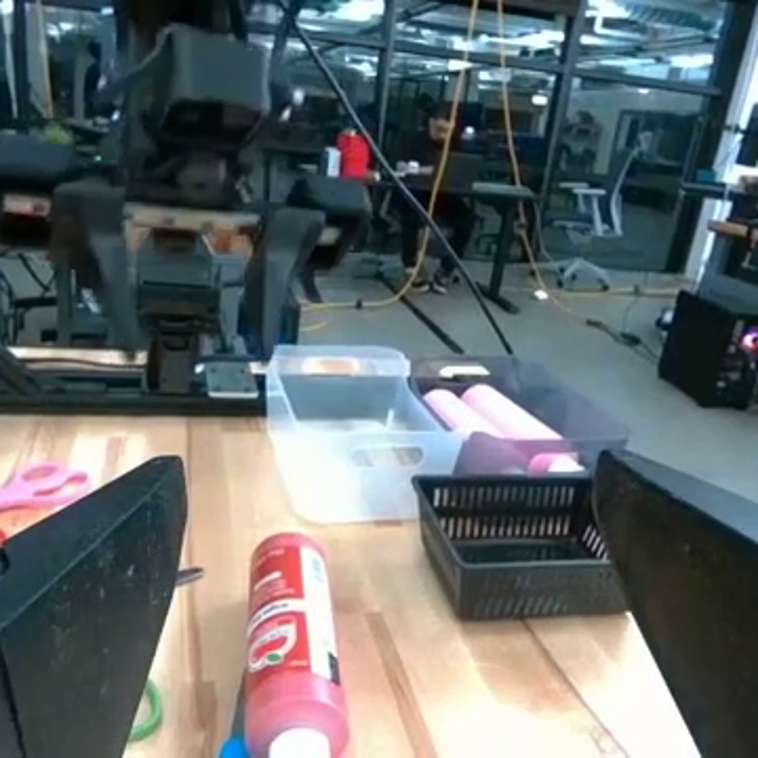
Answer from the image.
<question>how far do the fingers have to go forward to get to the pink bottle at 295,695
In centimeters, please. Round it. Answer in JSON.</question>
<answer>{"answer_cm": 15}</answer>
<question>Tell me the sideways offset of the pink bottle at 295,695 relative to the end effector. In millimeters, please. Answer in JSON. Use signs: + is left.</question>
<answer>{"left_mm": 32}</answer>
